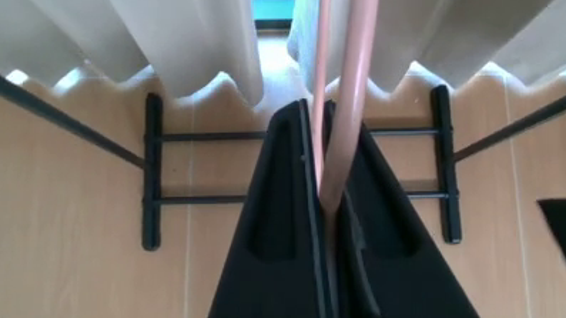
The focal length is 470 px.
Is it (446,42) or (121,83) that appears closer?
(446,42)

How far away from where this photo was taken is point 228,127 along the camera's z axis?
48.09 inches

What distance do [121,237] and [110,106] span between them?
1.148ft

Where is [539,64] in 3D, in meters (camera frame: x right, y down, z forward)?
(0.612, -0.225, 1.095)

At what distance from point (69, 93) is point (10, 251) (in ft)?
1.412

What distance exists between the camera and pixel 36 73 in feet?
3.676

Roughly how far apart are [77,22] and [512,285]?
1137 mm

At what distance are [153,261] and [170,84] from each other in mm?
434

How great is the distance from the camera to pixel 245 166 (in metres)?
1.196

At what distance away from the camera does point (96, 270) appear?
1143 millimetres

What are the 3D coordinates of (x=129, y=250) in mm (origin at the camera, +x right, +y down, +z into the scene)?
(-381, 225, 1154)

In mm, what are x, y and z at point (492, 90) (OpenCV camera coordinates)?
(556, -182, 1224)

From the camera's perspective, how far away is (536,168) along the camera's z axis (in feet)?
3.893

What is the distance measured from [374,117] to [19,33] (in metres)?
0.845

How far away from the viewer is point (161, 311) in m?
1.119

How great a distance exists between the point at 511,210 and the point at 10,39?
4.019 feet

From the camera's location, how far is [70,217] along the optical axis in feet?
3.850

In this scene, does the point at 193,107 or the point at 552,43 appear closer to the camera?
the point at 552,43

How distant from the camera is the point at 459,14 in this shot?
0.911m

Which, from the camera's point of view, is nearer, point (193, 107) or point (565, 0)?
point (565, 0)

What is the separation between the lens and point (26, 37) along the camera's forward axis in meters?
0.965
